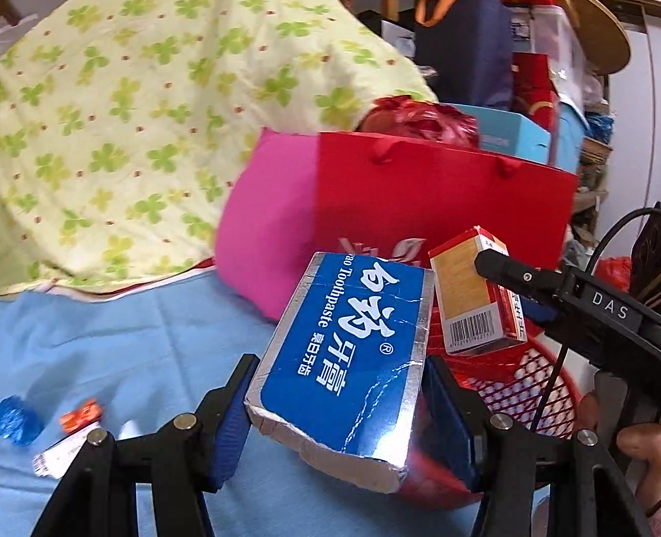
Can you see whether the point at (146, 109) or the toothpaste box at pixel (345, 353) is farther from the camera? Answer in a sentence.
In this photo, of the point at (146, 109) and the toothpaste box at pixel (345, 353), the more distant one is the point at (146, 109).
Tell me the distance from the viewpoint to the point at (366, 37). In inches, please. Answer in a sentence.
The point at (366, 37) lies at roughly 25.7 in from the camera.
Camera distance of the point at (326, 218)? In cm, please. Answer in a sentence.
From the viewpoint of this photo, the point at (326, 218) is 41.8 cm away.
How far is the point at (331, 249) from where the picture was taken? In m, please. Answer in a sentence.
From the lens, the point at (331, 249) is about 0.431 m away.
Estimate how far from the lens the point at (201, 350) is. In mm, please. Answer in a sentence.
The point at (201, 350) appears at a camera distance of 478 mm.
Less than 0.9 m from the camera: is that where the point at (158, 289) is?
yep
